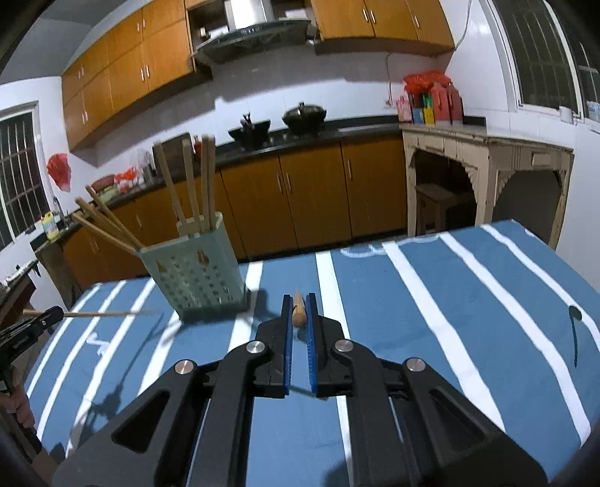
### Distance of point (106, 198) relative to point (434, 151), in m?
Approximately 2.620 m.

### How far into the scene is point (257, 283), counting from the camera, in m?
Approximately 0.403 m.

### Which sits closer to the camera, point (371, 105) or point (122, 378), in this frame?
Point (122, 378).

